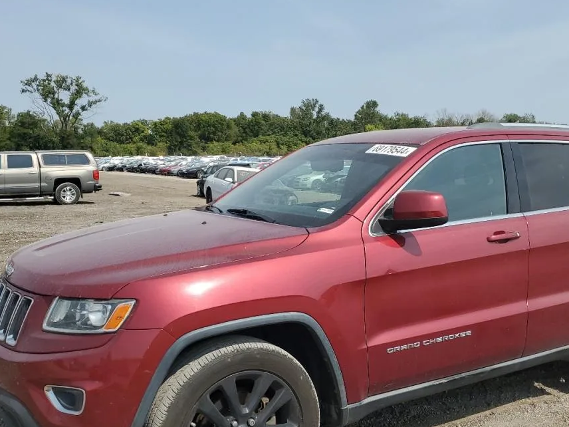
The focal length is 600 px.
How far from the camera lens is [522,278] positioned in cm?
338

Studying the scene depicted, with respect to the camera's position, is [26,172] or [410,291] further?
[26,172]

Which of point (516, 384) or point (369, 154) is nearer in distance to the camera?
point (369, 154)

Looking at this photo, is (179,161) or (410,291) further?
(179,161)

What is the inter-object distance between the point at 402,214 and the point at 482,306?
0.81 m

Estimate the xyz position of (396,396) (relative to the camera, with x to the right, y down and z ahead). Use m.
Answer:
(0.58, 0.95, 3.07)

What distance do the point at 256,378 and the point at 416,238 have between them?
3.57 ft

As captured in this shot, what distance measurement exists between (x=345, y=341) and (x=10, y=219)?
50.3ft

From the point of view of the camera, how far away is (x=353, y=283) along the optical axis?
2.89 metres

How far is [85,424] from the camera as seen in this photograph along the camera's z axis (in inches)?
96.5

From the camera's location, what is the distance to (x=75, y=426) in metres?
2.46

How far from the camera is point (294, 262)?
9.15 ft

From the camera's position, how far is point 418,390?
313 cm

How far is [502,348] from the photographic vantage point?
11.0 feet

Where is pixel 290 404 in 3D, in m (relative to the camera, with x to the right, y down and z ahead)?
(0.03, 0.88, 2.77)

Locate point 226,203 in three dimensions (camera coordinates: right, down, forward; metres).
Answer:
(-0.36, -0.06, 3.89)

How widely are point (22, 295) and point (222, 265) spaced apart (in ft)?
2.97

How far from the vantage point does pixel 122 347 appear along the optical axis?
8.05 feet

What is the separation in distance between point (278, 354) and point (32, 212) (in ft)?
55.8

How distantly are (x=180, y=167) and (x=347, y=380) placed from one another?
54773 millimetres

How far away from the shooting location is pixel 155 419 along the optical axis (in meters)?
2.50

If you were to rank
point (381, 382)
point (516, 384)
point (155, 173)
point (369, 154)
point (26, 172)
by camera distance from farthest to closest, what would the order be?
point (155, 173) > point (26, 172) > point (516, 384) > point (369, 154) > point (381, 382)

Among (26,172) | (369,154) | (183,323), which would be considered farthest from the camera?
(26,172)
